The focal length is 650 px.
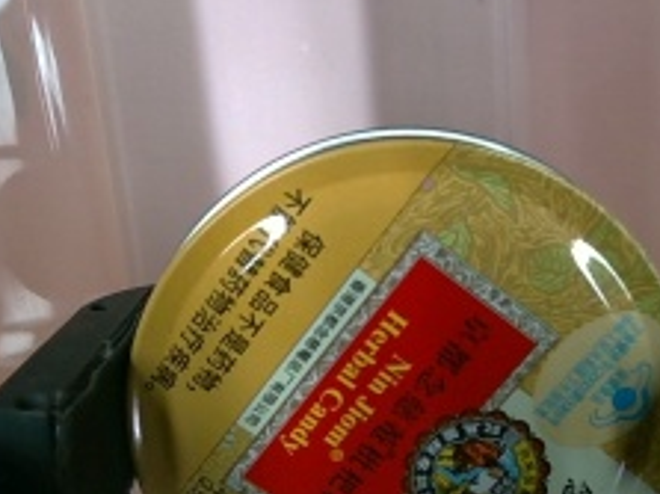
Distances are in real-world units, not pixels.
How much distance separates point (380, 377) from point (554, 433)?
2.0 cm

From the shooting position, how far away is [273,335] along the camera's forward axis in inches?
2.67

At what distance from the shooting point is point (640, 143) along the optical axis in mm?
240

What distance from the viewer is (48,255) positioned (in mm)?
228

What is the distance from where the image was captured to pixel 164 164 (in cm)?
22.7

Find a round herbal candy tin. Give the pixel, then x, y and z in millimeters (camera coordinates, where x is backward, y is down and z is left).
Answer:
(406, 380), at (-68, 14, -8)

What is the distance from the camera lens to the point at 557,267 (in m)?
0.066

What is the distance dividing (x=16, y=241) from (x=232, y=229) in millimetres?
189

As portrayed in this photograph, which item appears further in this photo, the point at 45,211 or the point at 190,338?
the point at 45,211

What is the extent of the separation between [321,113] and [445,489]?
0.176m

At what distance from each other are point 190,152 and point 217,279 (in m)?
0.167

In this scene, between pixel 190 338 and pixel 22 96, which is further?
pixel 22 96

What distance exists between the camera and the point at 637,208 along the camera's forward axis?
0.243 meters

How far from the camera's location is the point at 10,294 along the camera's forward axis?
23.0 centimetres

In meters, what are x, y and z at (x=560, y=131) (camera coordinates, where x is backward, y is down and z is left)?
(-0.237, -0.042, -0.084)

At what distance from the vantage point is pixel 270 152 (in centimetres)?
23.0

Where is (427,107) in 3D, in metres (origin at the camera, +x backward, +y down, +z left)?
(-0.232, -0.049, -0.035)
